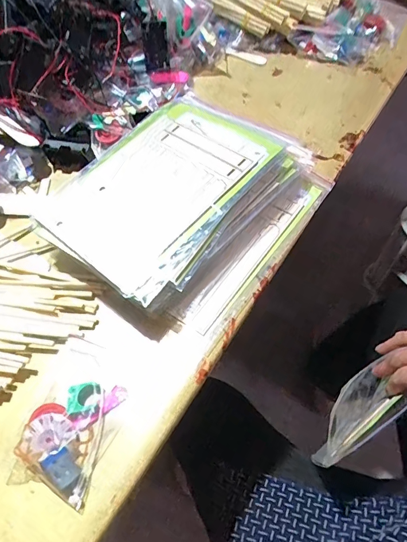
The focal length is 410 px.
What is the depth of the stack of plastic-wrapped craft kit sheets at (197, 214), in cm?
41.9
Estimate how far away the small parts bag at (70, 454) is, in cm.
31.7
